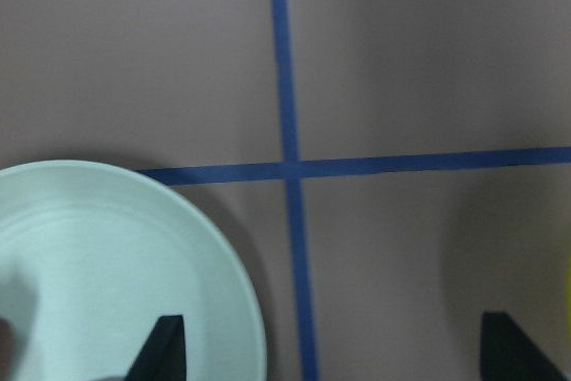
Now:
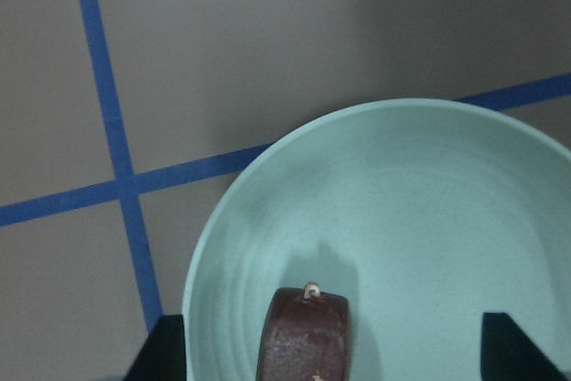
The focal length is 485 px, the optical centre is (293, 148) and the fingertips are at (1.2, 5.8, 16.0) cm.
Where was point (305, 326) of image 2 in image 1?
out of view
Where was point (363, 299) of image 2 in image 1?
[41, 324]
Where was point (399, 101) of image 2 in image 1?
[89, 163]
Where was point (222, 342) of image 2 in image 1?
out of view
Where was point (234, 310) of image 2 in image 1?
out of view
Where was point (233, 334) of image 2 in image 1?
out of view
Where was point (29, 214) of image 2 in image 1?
out of view
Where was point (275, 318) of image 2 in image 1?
out of view
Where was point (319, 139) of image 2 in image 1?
[21, 182]
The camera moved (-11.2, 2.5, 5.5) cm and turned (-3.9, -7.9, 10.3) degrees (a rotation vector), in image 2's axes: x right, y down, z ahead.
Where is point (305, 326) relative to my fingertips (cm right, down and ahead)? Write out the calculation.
In image 1: out of view, so can't triangulate
Estimated depth ≈ 18.9 cm
Right of the camera = (x − centre x) × depth ÷ focal length = (305 − 293) × 18.9 ÷ 485 = 0.5 cm
Down from the camera = (y − centre y) × depth ÷ focal length = (326 − 148) × 18.9 ÷ 485 = 6.9 cm
Offset = (right, down, depth) − fingertips = (0.5, 6.9, 18.9) − (1.2, 5.8, 16.0) = (-0.7, 1.1, 2.9) cm
Between the fingers? no
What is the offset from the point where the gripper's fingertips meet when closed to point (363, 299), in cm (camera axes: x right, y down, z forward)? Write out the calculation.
In image 1: (41, 324)
Lens distortion: small
Without the rotation = (41, 324) rotated by (3.9, 7.9, -10.3) degrees = (154, 312)
Disparity in x = 154 − 363 = -209 px
Pixels from centre = 154 − 293 = -139 px
Depth = (focal length × move right − pixels from centre × move ahead) ÷ disparity = (485 × (-11.2) − (-139) × 5.5) ÷ (-209) = (-5432 − (-764.5)) ÷ (-209) = -4667.5 ÷ (-209) = 22.3 cm
Right of the camera = (x − centre x) × depth ÷ focal length = (363 − 293) × 22.3 ÷ 485 = 3.2 cm
Down from the camera = (y − centre y) × depth ÷ focal length = (299 − 148) × 22.3 ÷ 485 = 6.9 cm
Offset = (right, down, depth) − fingertips = (3.2, 6.9, 22.3) − (1.2, 5.8, 16.0) = (2.0, 1.1, 6.3) cm
Between the fingers? no
